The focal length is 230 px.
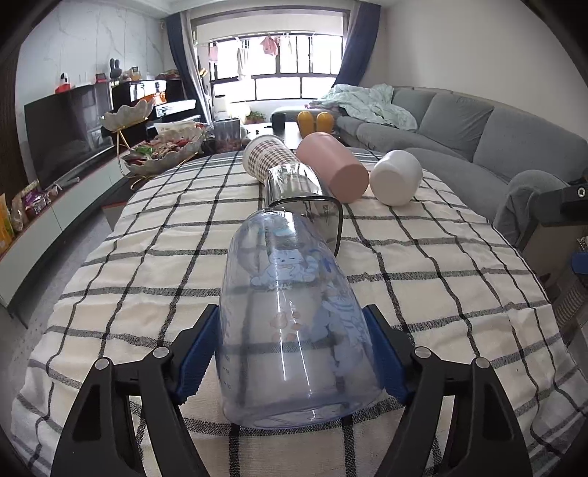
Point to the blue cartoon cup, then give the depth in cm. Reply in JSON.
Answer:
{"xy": [294, 323], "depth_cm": 8.3}

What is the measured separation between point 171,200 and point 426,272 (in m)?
0.338

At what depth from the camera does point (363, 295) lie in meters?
0.164

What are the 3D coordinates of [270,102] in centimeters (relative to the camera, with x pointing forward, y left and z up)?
(387.8, 43.0, 298.8)

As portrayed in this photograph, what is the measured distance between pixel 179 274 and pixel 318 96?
16.040ft

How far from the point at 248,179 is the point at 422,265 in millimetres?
278

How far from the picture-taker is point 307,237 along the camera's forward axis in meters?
0.119

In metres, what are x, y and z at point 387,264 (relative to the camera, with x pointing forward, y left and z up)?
(0.190, -0.087, -0.014)

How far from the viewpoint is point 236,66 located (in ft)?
10.457

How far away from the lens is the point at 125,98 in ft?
4.633

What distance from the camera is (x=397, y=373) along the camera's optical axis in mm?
66

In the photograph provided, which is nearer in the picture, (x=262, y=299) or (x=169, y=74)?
(x=262, y=299)

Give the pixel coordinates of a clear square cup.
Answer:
(305,198)

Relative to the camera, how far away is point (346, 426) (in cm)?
9.1

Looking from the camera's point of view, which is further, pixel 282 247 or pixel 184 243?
pixel 184 243

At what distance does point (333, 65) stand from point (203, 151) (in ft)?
14.225

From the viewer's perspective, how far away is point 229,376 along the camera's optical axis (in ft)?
0.255

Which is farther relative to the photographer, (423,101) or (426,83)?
(426,83)

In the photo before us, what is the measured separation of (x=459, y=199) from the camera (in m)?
0.308
